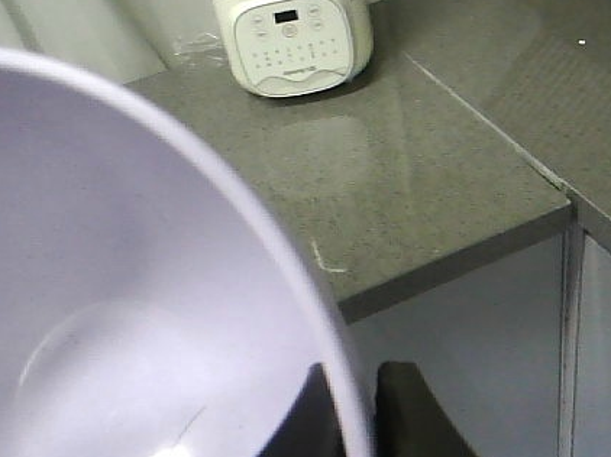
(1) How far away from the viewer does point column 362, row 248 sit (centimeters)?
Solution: 74.4 centimeters
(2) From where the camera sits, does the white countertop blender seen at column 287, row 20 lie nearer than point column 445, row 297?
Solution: No
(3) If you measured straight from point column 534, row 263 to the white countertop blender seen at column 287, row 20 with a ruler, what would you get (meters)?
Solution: 0.433 meters
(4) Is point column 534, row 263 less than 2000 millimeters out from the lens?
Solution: Yes
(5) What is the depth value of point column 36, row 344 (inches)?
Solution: 6.9 inches
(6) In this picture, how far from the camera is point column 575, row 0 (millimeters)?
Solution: 1054 millimeters
